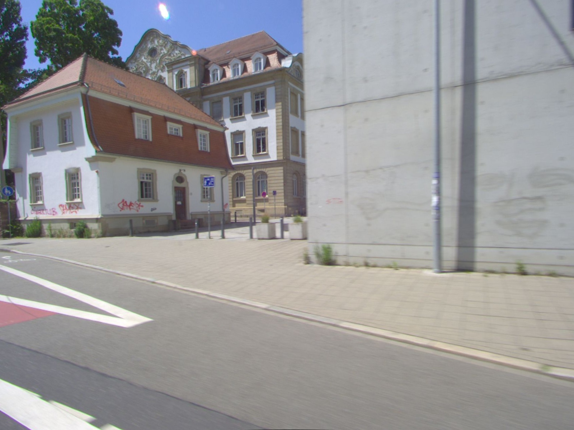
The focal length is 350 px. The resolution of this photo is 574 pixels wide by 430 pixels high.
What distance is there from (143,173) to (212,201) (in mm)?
6378

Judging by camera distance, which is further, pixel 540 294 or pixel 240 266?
pixel 240 266

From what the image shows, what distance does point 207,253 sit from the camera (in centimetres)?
1197

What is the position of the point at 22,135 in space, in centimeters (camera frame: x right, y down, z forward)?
(-1718, -493, 2297)

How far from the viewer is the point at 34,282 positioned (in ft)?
27.0

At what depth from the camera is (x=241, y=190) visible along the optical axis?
137ft

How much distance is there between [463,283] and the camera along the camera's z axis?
6599 millimetres

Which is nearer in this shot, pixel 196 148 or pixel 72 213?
pixel 72 213

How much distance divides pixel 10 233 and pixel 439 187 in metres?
26.5

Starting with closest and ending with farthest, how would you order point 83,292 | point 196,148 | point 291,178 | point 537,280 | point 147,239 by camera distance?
point 537,280, point 83,292, point 147,239, point 196,148, point 291,178

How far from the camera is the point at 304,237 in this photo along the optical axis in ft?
45.0

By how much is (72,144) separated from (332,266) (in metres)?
18.4

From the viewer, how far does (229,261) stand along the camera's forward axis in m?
10.3

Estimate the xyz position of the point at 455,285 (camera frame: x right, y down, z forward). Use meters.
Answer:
(3.16, 1.27, 6.58)

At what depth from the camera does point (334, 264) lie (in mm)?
8820

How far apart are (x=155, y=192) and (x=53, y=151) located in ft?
20.4

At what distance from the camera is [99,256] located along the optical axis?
495 inches

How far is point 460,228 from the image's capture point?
294 inches

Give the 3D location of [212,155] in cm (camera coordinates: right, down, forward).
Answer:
(-581, -448, 2770)

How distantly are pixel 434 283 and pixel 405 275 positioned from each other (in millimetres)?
829

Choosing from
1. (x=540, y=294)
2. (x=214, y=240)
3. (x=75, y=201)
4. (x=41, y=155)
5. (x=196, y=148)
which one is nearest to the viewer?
(x=540, y=294)

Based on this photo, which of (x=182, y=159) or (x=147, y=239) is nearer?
(x=147, y=239)

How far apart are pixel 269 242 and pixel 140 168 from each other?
11.9 metres
